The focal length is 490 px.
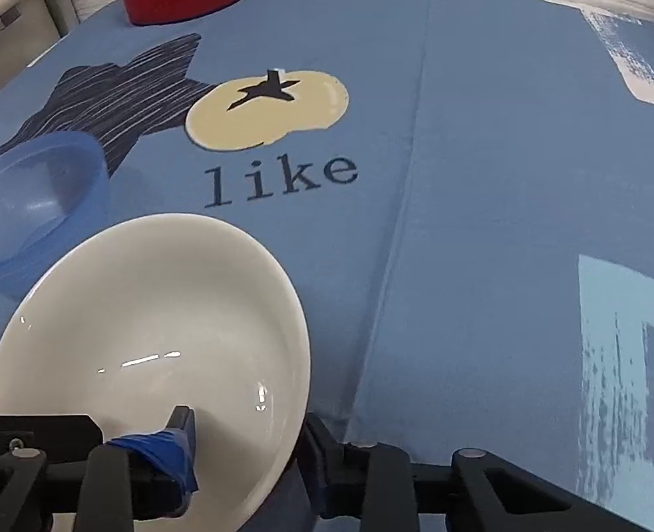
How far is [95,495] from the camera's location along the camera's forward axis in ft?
0.21

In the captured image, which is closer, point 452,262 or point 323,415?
point 323,415

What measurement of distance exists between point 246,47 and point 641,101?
314mm

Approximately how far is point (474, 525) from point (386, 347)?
126 millimetres

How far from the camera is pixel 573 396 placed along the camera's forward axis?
173 mm

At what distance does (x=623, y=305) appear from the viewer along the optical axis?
19.7 centimetres

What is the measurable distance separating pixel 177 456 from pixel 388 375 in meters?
0.10

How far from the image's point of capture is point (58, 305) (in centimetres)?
14.0

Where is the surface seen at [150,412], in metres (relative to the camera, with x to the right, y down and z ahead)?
(-0.056, 0.047, 0.147)

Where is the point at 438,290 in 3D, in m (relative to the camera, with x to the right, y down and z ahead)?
(0.048, 0.010, 0.210)

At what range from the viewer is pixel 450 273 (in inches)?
8.45

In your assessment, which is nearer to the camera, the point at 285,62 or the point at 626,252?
the point at 626,252

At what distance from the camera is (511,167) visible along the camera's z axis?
25.7 cm

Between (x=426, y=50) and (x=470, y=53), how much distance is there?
33 millimetres

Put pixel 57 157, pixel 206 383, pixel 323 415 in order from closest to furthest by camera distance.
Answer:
pixel 206 383, pixel 323 415, pixel 57 157

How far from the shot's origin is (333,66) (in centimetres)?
34.1

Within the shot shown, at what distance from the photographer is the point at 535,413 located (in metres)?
0.17
